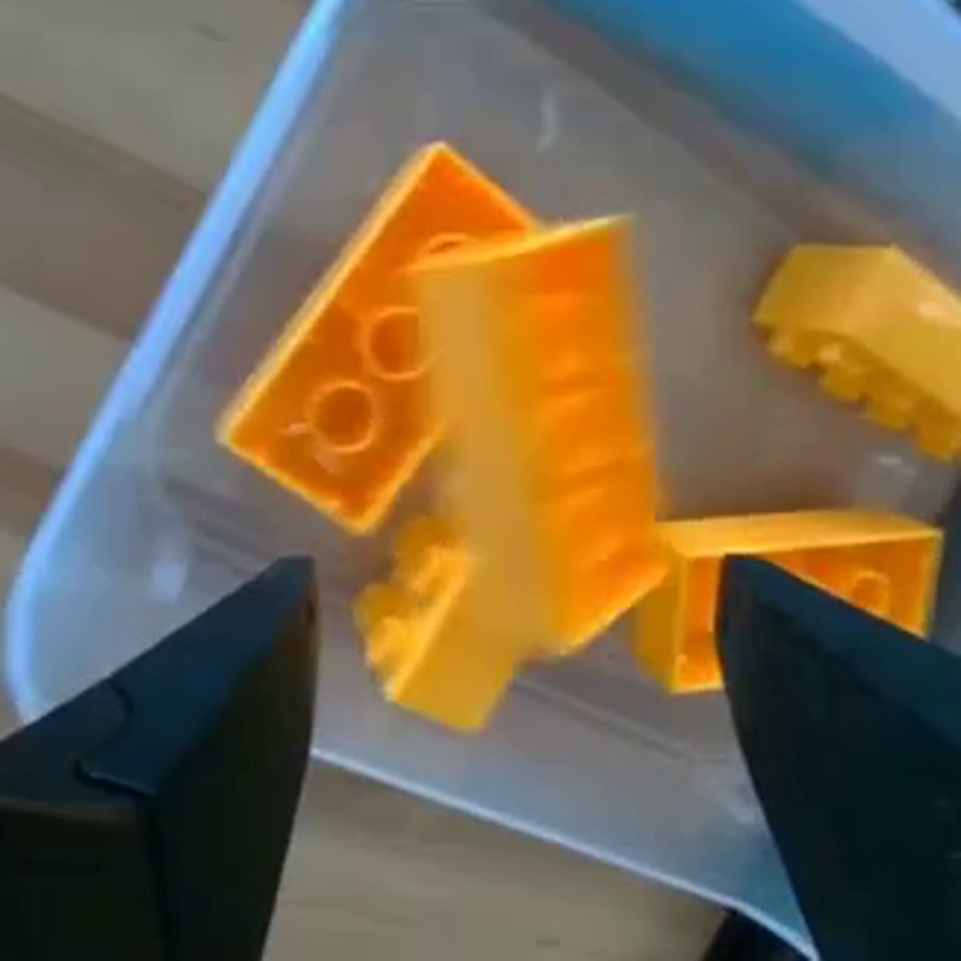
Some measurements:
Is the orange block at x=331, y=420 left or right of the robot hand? Left
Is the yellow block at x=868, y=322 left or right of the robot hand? Right
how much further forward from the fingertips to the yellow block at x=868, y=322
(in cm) 9.1 centimetres
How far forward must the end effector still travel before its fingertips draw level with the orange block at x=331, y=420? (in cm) 5.9 centimetres
